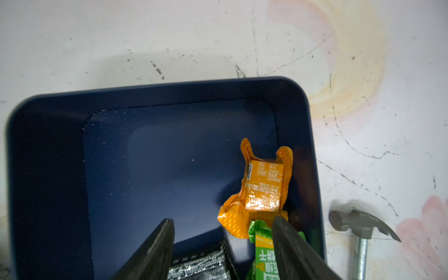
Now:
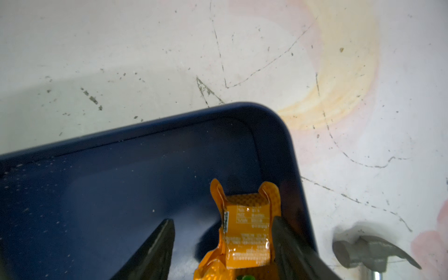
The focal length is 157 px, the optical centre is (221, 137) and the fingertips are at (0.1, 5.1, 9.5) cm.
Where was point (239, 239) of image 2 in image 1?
[257, 187]
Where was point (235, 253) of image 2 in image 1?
[253, 198]
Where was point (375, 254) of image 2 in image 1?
[363, 223]
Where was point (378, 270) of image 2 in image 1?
[365, 237]
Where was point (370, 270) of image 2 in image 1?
[358, 237]
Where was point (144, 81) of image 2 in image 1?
[197, 62]
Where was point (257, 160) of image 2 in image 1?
[275, 134]
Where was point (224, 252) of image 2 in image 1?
[244, 197]
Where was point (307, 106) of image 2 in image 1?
[320, 99]
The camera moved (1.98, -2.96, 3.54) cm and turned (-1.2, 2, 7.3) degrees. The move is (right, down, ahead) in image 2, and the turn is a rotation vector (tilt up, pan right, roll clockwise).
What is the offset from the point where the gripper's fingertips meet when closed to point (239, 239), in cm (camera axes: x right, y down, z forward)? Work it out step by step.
In image 1: (257, 187)
Lens distortion: small
Without the rotation = (257, 187) rotated by (1.2, -2, -7.3) degrees = (257, 178)
Parallax in y = 178 − 239 = -61 px
Pixels from centre = 178 − 137 = 41 px
Depth = (focal length × move down − pixels from centre × move ahead) / parallax = (157 × (-2.96) − 41 × 3.54) / (-61) = (-464.72 − 145.14) / (-61) = -609.86 / (-61) = 10.0 cm
Right of the camera ≈ 1.1 cm
Down from the camera ≈ 6.1 cm
From the fingertips = (right, down, depth) − fingertips = (1.1, 6.1, 10.0) − (0.1, 5.1, 9.5) = (1.0, 1.0, 0.5) cm
Would closing now pinch that exact spot? maybe
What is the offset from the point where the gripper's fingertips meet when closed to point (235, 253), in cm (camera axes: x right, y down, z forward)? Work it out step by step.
In image 1: (253, 198)
Lens distortion: small
Without the rotation = (253, 198) rotated by (1.2, -2, -7.3) degrees = (254, 190)
Parallax in y = 190 − 253 = -63 px
Pixels from centre = 190 − 137 = 53 px
Depth = (focal length × move down − pixels from centre × move ahead) / parallax = (157 × (-2.96) − 53 × 3.54) / (-63) = (-464.72 − 187.62) / (-63) = -652.34 / (-63) = 10.4 cm
Right of the camera ≈ 0.9 cm
Down from the camera ≈ 7.2 cm
From the fingertips = (right, down, depth) − fingertips = (0.9, 7.2, 10.4) − (0.1, 5.1, 9.5) = (0.8, 2.1, 0.9) cm
Would closing now pinch that exact spot? no
